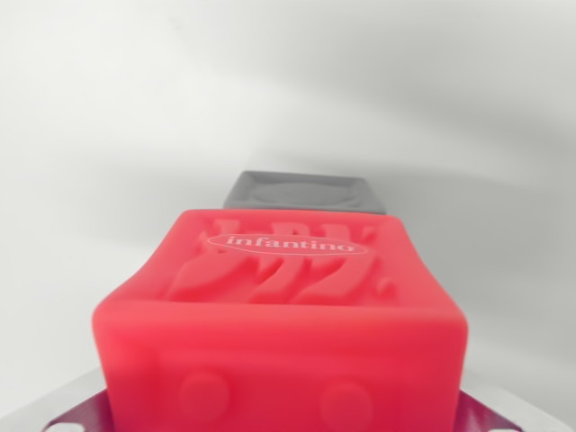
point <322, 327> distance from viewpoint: 7.0 cm.
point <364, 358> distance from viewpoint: 7.1 cm.
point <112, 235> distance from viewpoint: 20.7 cm.
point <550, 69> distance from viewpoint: 18.6 cm.
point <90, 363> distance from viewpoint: 22.6 cm.
